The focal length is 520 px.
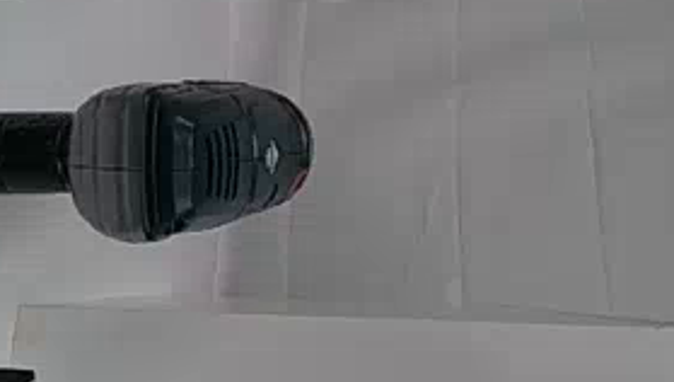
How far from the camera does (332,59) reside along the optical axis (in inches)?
37.17

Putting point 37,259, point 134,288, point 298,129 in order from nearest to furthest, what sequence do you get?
point 298,129 → point 37,259 → point 134,288

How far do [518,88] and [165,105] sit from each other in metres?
0.903

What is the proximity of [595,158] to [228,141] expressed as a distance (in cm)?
90.4

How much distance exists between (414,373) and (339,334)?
45 millimetres

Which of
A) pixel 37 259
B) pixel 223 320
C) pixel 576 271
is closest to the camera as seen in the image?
pixel 223 320

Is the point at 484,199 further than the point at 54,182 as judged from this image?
Yes

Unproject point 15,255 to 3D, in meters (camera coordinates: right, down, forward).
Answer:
(-0.192, 0.039, 0.294)

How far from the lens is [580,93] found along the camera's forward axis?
0.944 m

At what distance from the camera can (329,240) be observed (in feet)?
2.879

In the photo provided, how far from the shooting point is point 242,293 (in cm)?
85.3

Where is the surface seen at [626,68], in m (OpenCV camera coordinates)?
(0.503, -0.214, 0.955)

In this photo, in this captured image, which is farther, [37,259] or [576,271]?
[576,271]

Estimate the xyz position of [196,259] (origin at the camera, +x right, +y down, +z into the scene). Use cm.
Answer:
(-19.9, 9.8, 72.5)

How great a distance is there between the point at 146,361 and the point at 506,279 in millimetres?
699

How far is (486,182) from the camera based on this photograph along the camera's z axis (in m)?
0.907

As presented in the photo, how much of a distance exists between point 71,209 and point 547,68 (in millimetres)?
845

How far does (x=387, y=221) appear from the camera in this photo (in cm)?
88.8

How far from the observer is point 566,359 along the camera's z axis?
0.295m

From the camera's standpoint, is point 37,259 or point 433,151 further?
point 433,151

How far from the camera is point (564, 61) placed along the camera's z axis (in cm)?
95.5

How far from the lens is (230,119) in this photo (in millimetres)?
150

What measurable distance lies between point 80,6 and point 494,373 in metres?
0.374
